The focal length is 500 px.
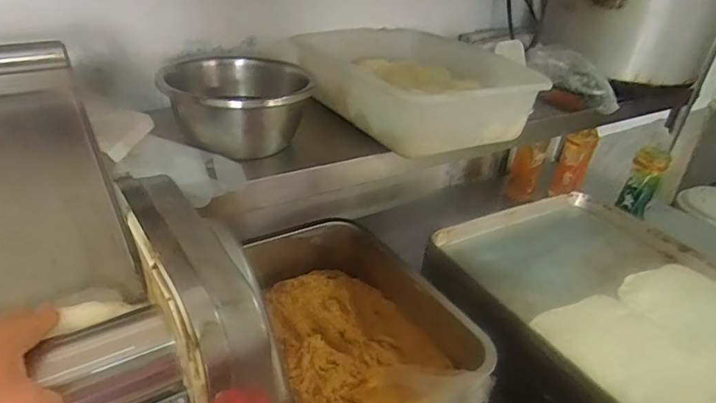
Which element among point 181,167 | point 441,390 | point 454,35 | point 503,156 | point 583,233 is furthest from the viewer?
point 503,156

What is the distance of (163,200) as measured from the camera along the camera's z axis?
0.409 m

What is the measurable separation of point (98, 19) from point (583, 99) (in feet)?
2.565

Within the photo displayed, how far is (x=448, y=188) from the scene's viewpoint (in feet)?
4.207

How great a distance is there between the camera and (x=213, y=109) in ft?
1.954

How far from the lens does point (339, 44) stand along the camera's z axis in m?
0.873

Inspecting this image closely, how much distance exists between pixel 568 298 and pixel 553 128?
400mm

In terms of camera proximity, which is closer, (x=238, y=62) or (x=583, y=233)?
(x=238, y=62)

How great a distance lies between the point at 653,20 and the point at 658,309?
49.4cm

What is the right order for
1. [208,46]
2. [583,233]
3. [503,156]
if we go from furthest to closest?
[503,156]
[583,233]
[208,46]

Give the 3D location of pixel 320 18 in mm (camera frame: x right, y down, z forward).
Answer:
(-65, -317, 869)

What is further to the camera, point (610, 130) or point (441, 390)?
point (610, 130)

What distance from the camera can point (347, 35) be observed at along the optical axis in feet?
2.873

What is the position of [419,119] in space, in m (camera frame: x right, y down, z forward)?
(0.077, -0.102, 0.625)

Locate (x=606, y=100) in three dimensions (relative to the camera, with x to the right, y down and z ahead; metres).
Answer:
(0.432, -0.175, 0.882)

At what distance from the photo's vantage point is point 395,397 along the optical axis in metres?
0.519

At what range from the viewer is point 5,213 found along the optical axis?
38.5 cm

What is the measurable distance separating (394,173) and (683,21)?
0.606 meters

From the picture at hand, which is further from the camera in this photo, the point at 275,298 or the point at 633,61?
the point at 633,61

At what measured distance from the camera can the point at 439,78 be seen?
0.850 meters

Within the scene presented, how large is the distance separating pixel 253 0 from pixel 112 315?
57.9 centimetres

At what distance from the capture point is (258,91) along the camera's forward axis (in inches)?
26.92

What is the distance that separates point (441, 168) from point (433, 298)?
63.3 centimetres
